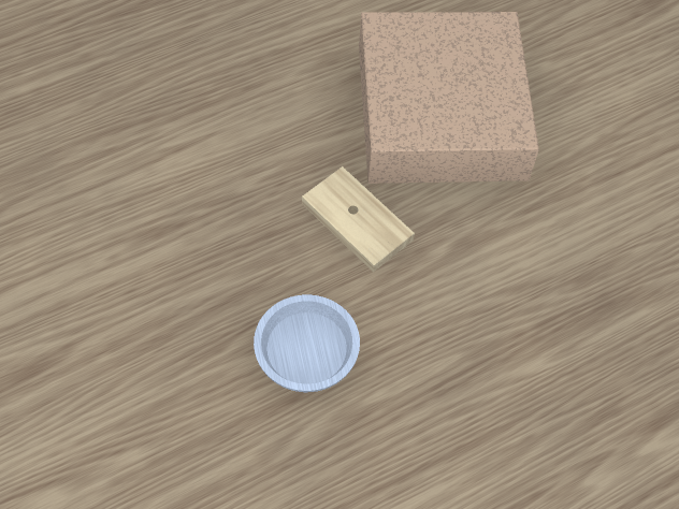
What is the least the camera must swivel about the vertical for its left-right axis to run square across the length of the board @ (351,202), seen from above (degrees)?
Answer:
roughly 46 deg
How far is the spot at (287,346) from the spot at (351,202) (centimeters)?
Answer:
roughly 9.6 centimeters
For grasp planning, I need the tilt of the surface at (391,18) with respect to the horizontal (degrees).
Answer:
roughly 1 deg
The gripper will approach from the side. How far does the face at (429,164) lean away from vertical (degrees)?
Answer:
roughly 0 deg
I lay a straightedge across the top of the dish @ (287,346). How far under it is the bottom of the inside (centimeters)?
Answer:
roughly 0.8 centimeters
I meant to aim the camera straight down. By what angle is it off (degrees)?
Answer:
roughly 30 deg
